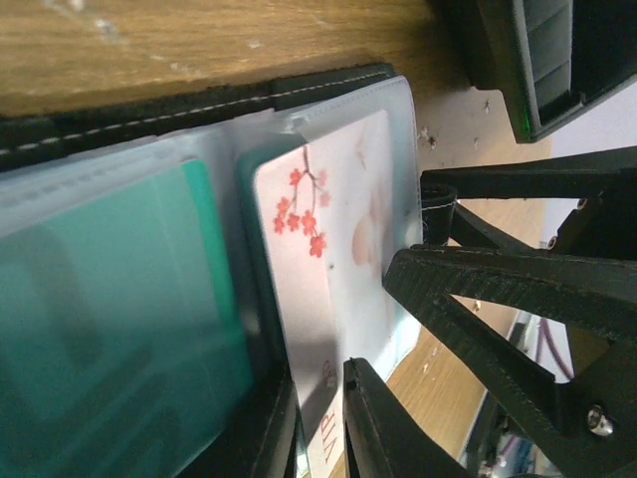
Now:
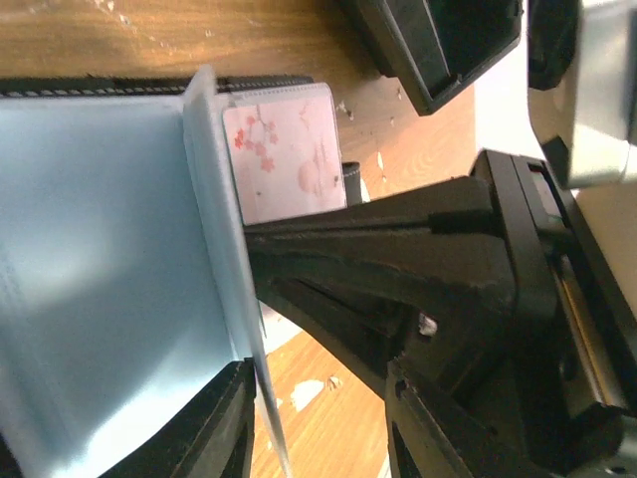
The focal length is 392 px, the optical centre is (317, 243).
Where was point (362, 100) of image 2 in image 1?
[448, 120]
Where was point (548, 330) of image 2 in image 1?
out of view
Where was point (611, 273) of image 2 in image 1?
out of view
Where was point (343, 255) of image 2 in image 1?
moved
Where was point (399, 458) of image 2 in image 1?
on the gripper
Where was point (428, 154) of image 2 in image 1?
hidden
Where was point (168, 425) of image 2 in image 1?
on the gripper
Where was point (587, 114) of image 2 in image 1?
out of view
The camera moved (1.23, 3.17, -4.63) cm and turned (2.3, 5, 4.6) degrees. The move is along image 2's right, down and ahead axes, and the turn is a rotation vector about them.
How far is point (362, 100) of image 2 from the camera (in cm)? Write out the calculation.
Match in image 1: (448, 120)
Lens distortion: small
Corrected for the turn = (448, 120) rotated by (-2.3, -5, -4.6) degrees = (400, 131)
Shift in x = 400 - 362 = 38 px
Pixels from centre = 400 - 317 = 83 px
Depth = (focal length * move right - pixels from centre * move ahead) / shift = (392 * 1.23 - 83 * (-4.63)) / 38 = (482.16 - (-384.29)) / 38 = 866.45 / 38 = 22.8 cm
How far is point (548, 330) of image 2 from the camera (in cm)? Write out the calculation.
Match in image 1: out of view, so can't triangulate
Depth by eye ≈ 9.0 cm
